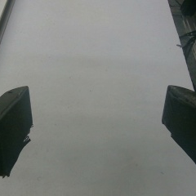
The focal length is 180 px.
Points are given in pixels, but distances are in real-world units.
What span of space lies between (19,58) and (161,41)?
0.143 m

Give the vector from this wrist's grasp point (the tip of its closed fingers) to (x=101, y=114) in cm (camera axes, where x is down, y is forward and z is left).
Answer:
(0.7, 3.0, -0.2)

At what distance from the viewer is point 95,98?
0.150 m

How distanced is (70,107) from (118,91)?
44 millimetres

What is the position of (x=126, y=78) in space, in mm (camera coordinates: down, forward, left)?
(-18, 163, -25)

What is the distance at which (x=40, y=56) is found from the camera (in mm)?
164

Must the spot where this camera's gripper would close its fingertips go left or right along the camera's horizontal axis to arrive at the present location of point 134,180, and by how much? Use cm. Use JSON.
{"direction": "right", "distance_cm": 2.4}

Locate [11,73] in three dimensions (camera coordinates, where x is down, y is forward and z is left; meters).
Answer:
(-0.022, 0.152, 0.076)

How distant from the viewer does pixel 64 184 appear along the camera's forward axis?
0.380 feet

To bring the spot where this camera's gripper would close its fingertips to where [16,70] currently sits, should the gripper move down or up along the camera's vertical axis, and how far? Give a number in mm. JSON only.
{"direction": "up", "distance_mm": 31}

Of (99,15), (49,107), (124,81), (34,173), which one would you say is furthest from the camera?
(99,15)

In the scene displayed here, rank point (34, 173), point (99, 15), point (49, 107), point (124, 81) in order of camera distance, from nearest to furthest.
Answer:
point (34, 173) < point (49, 107) < point (124, 81) < point (99, 15)

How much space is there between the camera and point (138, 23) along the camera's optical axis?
0.659 ft

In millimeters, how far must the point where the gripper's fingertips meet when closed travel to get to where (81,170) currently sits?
46

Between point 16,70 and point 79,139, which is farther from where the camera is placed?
point 16,70

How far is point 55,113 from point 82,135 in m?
0.027

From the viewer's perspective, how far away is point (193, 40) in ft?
3.951

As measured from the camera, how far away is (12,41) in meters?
0.169

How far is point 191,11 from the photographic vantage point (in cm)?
134.8

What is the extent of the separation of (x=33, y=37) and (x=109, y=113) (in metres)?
0.109

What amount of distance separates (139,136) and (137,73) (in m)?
0.060

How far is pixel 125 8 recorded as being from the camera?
0.211 metres

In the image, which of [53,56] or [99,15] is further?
[99,15]

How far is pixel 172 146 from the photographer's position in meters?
0.137

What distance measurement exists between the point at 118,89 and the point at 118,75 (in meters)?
0.015

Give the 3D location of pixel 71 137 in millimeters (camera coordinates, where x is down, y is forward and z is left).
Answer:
(29, 131, 20)

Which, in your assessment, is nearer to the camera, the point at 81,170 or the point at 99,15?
the point at 81,170
